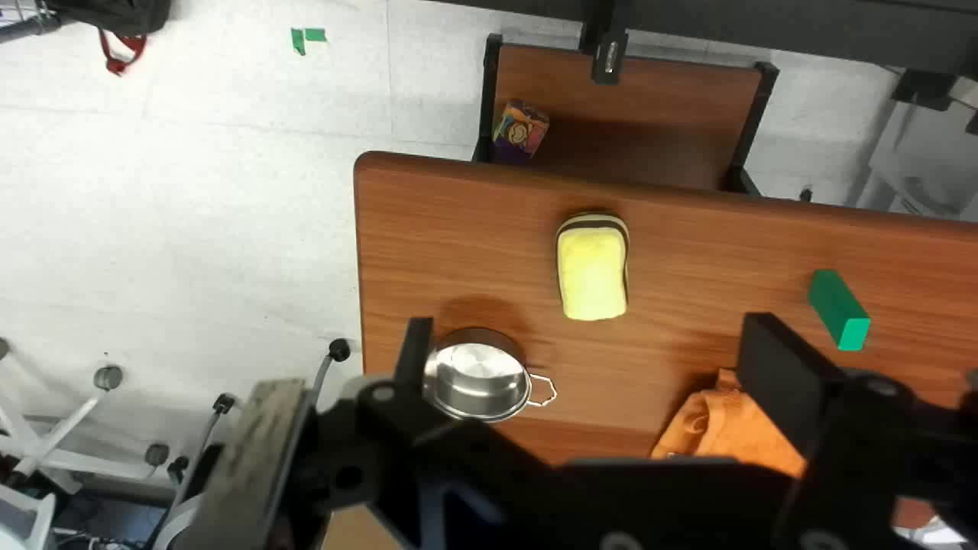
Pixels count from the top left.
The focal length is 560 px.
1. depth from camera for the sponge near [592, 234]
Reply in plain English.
Measured from the camera, the sponge near [592, 234] is 0.402 m away.
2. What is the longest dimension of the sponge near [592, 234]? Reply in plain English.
Measured along its longest side, the sponge near [592, 234] is about 0.081 m.
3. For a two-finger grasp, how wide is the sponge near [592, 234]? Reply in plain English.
To fit around the sponge near [592, 234], the fingers should spread 0.050 m.
